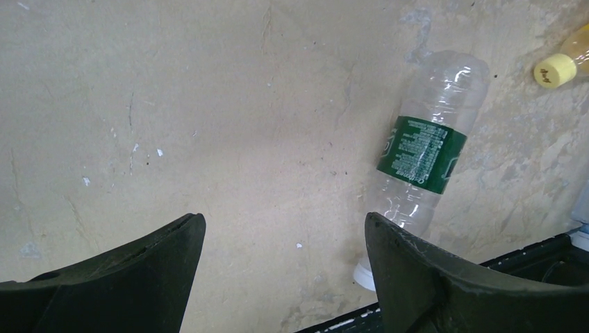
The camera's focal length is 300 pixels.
Question: If the robot turns its camera a little to the left, does the yellow cap at x=555, y=71 move toward the middle of the view?
Answer: no

Question: Would the yellow cap at x=555, y=71 have to move rightward in the picture to reach its centre?
Answer: no

